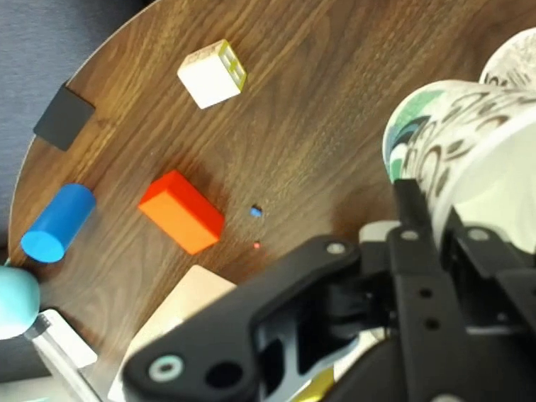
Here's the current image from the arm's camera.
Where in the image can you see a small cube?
(214,74)
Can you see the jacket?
No.
